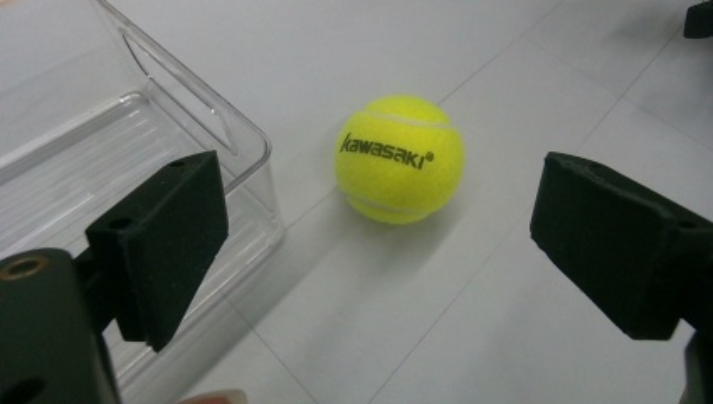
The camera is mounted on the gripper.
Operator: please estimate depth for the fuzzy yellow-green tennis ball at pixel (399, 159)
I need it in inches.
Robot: 6.4 in
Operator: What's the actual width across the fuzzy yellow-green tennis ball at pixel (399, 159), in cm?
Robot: 6.2 cm
